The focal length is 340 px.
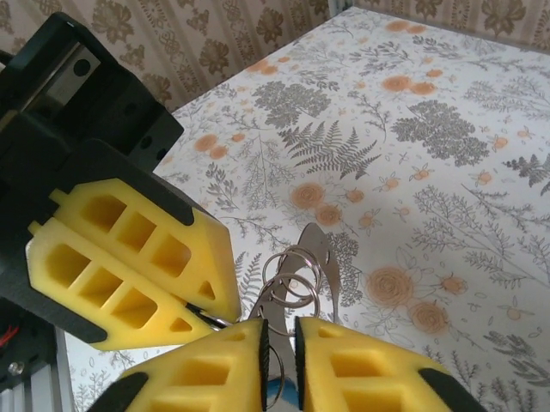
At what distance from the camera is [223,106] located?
590mm

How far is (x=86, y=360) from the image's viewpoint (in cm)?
34.9

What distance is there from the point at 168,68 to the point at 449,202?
570 millimetres

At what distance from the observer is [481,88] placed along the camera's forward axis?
44.4 centimetres

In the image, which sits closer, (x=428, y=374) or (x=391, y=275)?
(x=428, y=374)

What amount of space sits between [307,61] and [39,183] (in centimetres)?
59.1

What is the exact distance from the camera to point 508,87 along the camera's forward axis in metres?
0.431

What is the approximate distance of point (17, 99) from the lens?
0.102m

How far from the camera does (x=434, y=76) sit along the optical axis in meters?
0.485

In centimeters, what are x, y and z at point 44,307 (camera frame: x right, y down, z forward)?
(-6.7, 2.9, 9.6)

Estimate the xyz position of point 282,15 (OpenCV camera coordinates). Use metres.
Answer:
(0.010, -0.413, 0.723)

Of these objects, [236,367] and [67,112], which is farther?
[67,112]

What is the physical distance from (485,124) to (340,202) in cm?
20.2

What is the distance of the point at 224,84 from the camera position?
0.642m

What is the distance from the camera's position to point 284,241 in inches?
14.80

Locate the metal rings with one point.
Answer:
[292,266]

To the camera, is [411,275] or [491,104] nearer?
[411,275]

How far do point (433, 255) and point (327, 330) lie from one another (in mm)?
275
